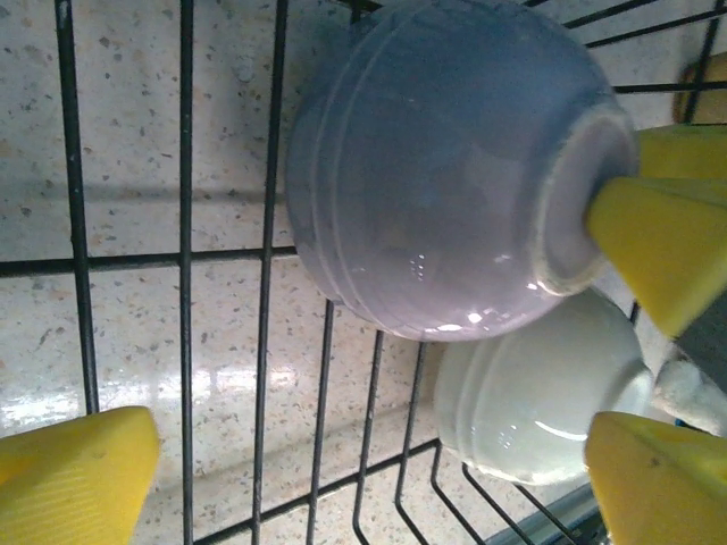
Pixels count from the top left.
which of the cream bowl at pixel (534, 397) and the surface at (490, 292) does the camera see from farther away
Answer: the cream bowl at pixel (534, 397)
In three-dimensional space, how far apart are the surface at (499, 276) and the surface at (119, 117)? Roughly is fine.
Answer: approximately 12 centimeters
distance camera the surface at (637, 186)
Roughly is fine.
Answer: approximately 11 centimeters
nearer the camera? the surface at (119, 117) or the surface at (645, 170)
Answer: the surface at (119, 117)
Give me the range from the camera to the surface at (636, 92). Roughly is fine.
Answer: approximately 28 centimeters
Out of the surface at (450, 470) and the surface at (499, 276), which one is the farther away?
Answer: the surface at (450, 470)
